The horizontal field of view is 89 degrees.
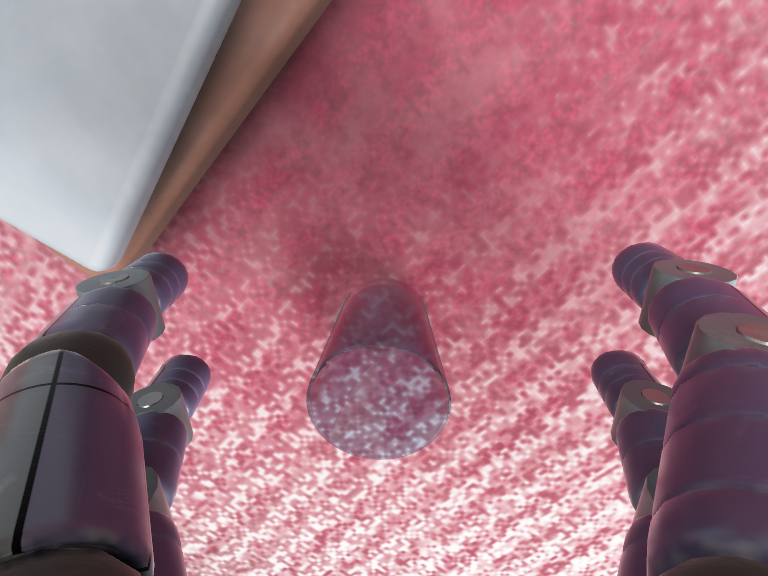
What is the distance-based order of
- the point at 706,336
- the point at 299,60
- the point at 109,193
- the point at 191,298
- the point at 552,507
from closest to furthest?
the point at 706,336, the point at 109,193, the point at 299,60, the point at 191,298, the point at 552,507

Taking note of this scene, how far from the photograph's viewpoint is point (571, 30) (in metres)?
0.21

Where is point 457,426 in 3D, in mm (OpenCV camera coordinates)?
(59, 111, 313)

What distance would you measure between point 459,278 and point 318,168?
4.55 inches

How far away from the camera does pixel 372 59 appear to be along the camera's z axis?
8.51 inches

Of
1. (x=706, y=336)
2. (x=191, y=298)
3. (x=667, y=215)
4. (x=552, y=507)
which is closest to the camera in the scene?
(x=706, y=336)

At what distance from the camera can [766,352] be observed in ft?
0.22

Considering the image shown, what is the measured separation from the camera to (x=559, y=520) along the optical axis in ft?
1.15

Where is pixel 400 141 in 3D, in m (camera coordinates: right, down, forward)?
(0.010, -0.087, 0.232)

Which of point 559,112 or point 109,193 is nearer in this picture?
point 109,193

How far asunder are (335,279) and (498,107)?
0.14 meters

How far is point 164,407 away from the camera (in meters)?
0.13

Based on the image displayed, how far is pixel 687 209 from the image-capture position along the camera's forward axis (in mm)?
243

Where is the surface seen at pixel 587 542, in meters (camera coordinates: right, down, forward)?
(0.188, 0.235, 0.361)

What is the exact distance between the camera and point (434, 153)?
0.23m

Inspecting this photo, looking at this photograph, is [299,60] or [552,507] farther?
[552,507]

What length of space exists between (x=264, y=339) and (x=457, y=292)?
144 millimetres

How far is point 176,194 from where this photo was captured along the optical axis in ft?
0.73

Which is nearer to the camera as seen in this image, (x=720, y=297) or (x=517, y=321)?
(x=720, y=297)

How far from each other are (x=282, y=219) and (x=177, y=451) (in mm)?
161

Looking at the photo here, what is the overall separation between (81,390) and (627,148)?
0.896 feet

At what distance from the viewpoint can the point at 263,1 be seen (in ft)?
0.60

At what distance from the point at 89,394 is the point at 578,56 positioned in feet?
0.85
